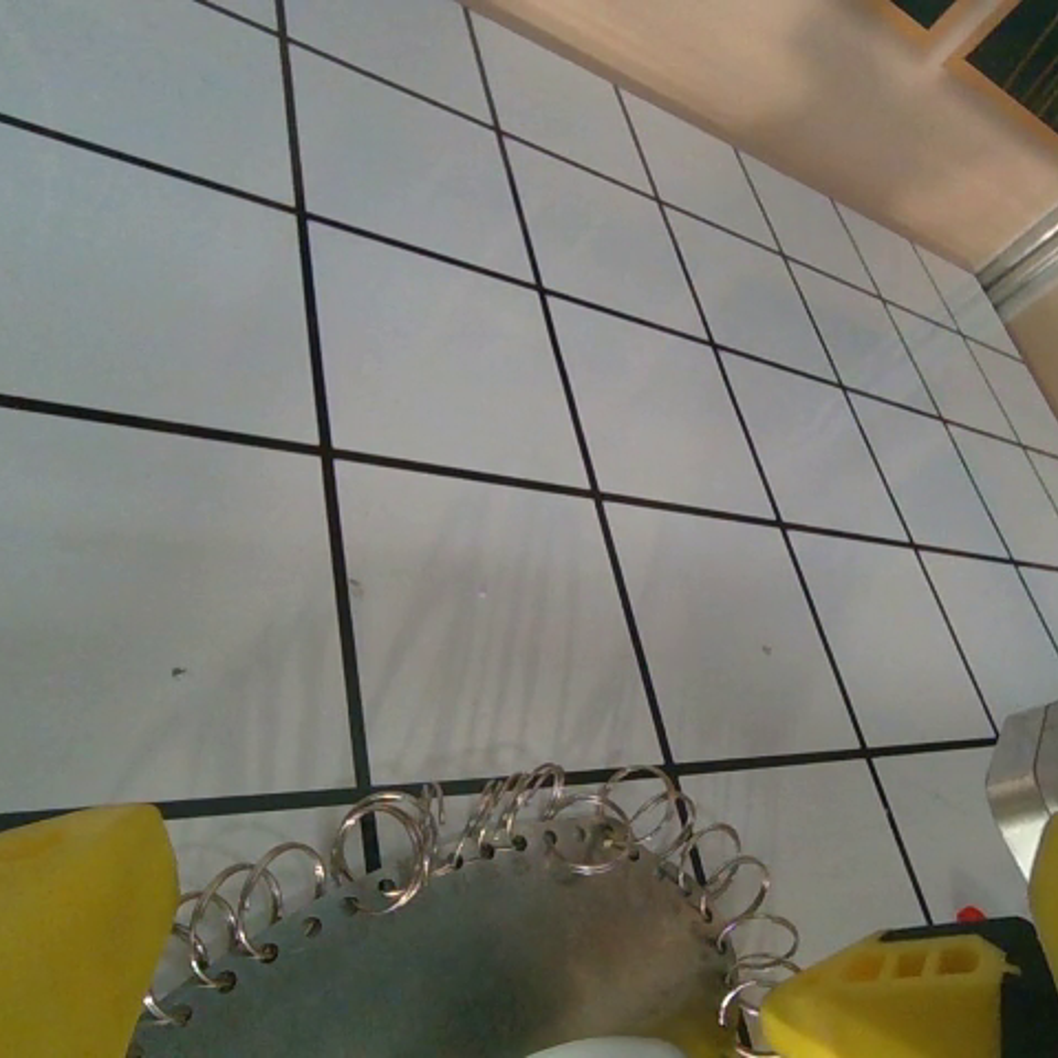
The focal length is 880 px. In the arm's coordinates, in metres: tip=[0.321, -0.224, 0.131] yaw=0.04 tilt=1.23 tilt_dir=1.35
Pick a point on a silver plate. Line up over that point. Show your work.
Silver plate: pixel (519, 957)
Going straight down, the gripper lands at: (249, 1019)
Offset right in the image ≈ 0.061 m
Offset up in the image ≈ 0.021 m
Image right, in the arm's axes = (cos(yaw), sin(yaw)) = (cos(0.04), sin(0.04)) = (0.999, 0.040)
Image up, in the arm's axes = (-sin(yaw), cos(yaw)) = (-0.040, 0.999)
Move = offset right × image right + offset up × image up = 0.061 × (0.999, 0.040) + 0.021 × (-0.040, 0.999) = (0.060, 0.023) m
New position = tip + move = (0.321, -0.224) + (0.060, 0.023) = (0.381, -0.201) m
Distance to move = √(0.060² + 0.023²) = 0.064 m
Lined up already (within 0.02 m)? 0.064 ≥ 0.02, so no
